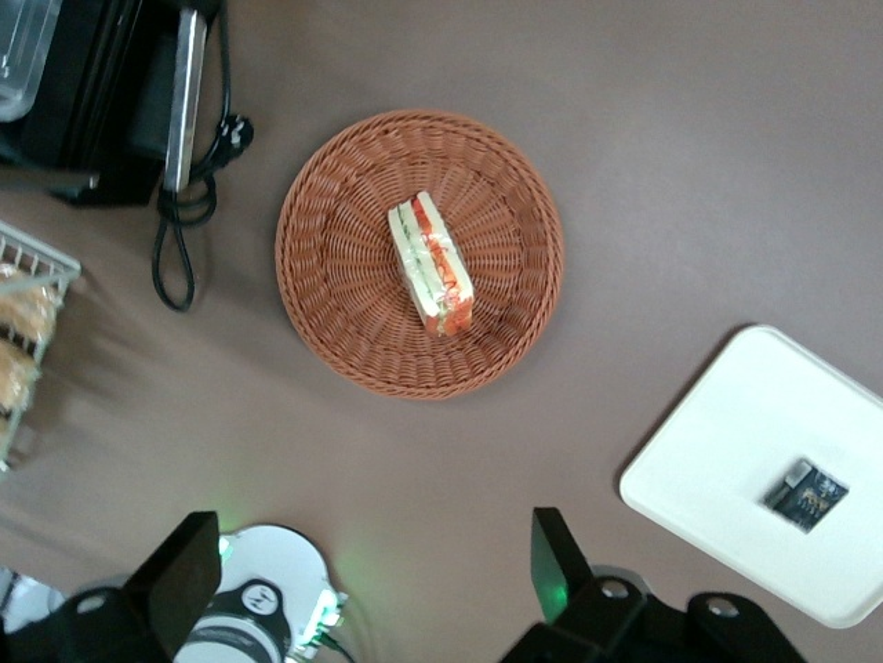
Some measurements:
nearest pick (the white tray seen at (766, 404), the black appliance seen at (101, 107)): The black appliance
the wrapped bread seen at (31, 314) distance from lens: 0.604 m
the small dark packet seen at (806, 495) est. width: 0.066 m
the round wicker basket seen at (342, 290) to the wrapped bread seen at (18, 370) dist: 0.386 m
